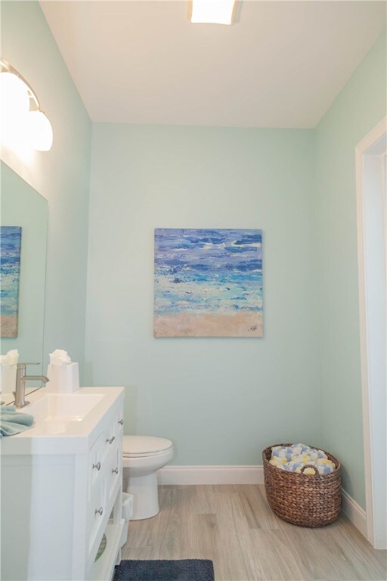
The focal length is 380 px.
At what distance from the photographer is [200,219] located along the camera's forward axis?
9.58 ft

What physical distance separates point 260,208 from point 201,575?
7.72ft

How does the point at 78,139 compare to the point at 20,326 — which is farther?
the point at 78,139

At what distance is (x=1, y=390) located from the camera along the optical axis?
148cm

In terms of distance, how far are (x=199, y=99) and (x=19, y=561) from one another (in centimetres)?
265

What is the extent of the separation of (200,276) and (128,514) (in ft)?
5.25

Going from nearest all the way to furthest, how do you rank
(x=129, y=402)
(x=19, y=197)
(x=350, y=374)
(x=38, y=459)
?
1. (x=38, y=459)
2. (x=19, y=197)
3. (x=350, y=374)
4. (x=129, y=402)

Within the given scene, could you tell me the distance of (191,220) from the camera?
9.57 ft

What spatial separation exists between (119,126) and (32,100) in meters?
1.19

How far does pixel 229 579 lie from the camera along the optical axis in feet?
5.72

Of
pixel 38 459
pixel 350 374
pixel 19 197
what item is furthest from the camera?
pixel 350 374

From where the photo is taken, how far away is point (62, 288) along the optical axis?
230cm

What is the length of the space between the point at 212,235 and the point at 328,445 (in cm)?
174

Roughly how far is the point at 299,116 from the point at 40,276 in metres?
2.20

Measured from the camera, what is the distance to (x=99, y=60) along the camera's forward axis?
2.24 meters

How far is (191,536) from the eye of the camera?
6.86 ft

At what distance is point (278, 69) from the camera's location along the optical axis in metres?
2.31

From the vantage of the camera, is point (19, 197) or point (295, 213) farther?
point (295, 213)

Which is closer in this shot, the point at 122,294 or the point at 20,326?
the point at 20,326

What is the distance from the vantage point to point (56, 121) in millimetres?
2133

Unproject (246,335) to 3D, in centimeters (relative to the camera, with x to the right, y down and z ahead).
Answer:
(40, 34, 285)

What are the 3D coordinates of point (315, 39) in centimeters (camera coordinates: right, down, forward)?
(67, -137, 206)

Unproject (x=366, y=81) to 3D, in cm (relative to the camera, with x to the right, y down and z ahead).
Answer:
(99, -119, 216)
